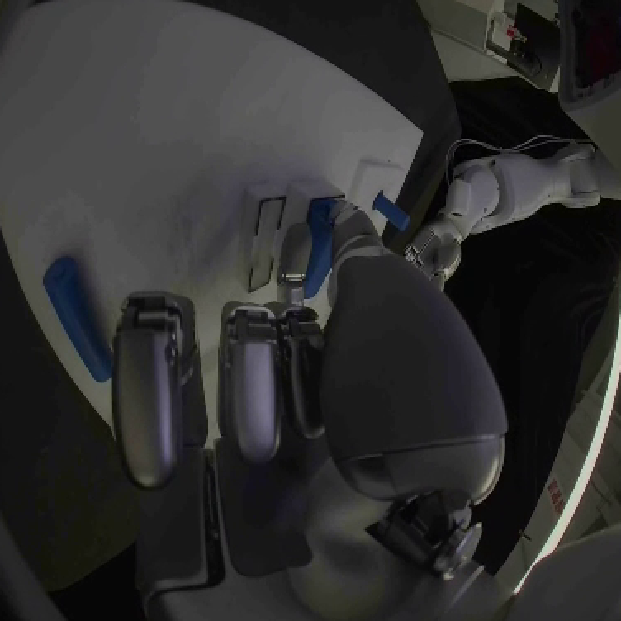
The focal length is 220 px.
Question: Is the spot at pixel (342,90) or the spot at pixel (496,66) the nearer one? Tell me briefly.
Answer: The spot at pixel (342,90), by the look of it.

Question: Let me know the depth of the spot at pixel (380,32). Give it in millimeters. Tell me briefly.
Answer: Somewhere near 106 mm.

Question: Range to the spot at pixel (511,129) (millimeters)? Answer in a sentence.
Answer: It's roughly 710 mm from the lens.

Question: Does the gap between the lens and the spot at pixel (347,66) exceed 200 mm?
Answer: Nope

